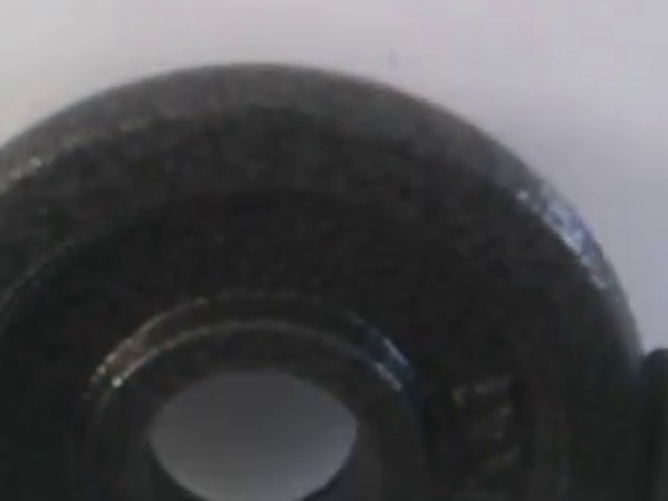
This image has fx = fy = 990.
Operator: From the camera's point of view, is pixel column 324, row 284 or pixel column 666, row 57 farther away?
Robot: Farther: pixel column 666, row 57
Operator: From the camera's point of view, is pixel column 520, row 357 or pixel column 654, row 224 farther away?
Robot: Farther: pixel column 654, row 224
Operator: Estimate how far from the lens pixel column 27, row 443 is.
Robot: Pixel column 27, row 443 sits about 100 mm away.
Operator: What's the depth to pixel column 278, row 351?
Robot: About 100 mm from the camera.
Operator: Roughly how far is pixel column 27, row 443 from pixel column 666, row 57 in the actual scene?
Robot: I'd say 93 mm.
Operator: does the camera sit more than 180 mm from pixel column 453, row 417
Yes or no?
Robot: no
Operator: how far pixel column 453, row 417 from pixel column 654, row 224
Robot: I get 54 mm.
